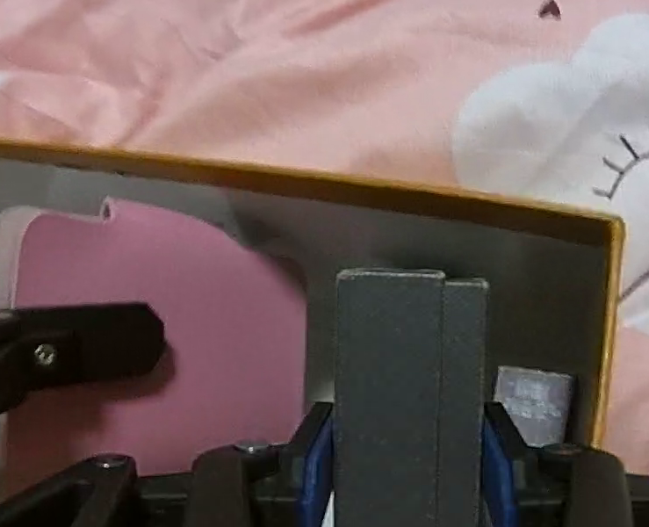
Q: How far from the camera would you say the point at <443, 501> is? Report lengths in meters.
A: That's 0.119 m.
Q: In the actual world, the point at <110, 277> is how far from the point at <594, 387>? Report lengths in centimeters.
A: Straight line: 12.0 cm.
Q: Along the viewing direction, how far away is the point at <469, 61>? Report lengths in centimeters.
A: About 27.0 cm from the camera.
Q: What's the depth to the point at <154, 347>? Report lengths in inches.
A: The camera is 6.2 in from the point at <154, 347>.
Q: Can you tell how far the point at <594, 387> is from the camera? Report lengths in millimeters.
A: I'd estimate 137 mm.
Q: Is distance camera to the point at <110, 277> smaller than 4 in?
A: No
